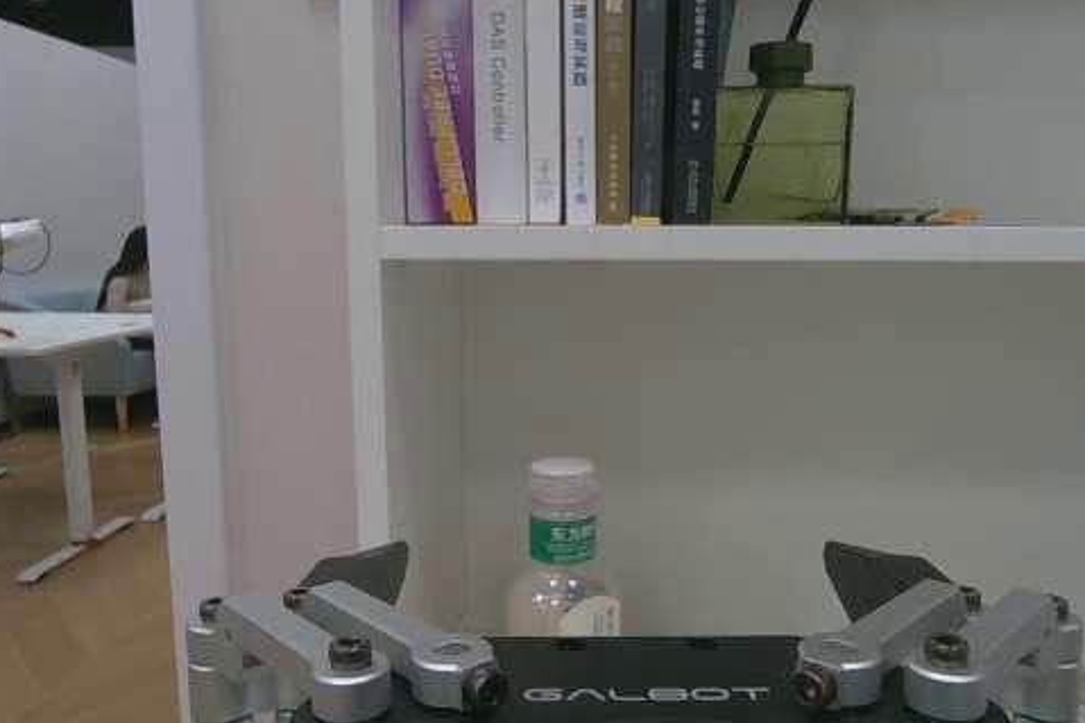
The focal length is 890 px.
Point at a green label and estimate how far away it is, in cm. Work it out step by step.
Location: (556, 540)
Endpoints: (531, 540), (594, 540)
Size in pixels = 594 - 531 = 63 px
Physical size ≈ 3.8 cm
Depth = focal length * physical size / size in pixels = 890 * 3.8 / 63 = 53.7 cm
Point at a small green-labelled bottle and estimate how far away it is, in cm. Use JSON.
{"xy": [798, 171], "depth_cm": 58.1}
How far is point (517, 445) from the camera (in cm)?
74.9
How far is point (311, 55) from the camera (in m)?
0.723
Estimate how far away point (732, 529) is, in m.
0.749
